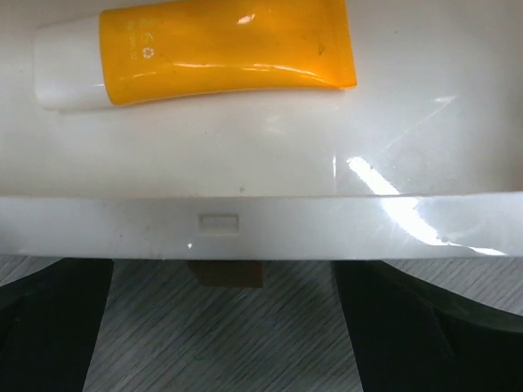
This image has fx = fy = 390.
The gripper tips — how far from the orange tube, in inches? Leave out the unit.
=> 3.2
